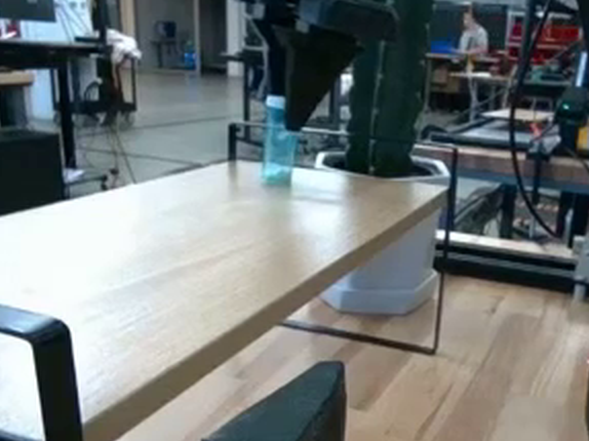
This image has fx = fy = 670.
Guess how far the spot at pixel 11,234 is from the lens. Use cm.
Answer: ~36.7 centimeters
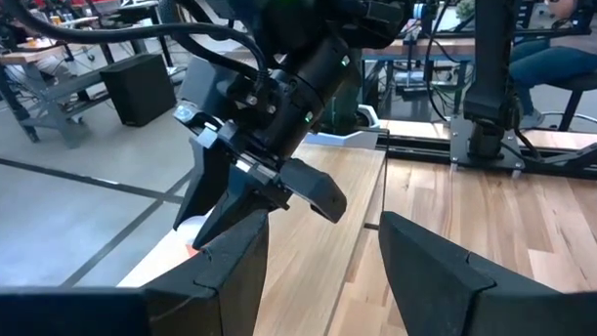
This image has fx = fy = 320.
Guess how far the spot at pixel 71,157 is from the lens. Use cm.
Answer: ~276.2 centimeters
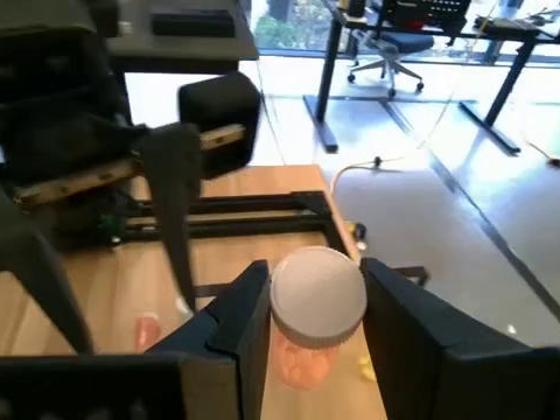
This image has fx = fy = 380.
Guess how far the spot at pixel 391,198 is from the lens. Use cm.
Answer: ~213.4 centimeters
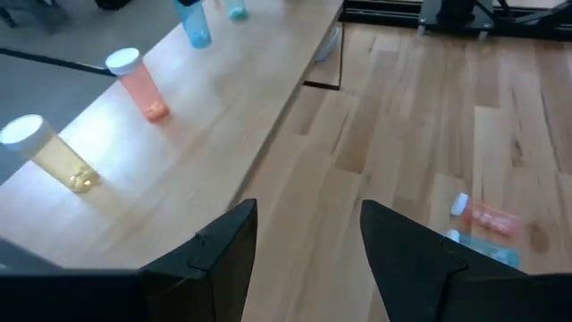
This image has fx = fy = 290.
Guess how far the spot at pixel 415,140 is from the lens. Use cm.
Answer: ~40.1 centimeters
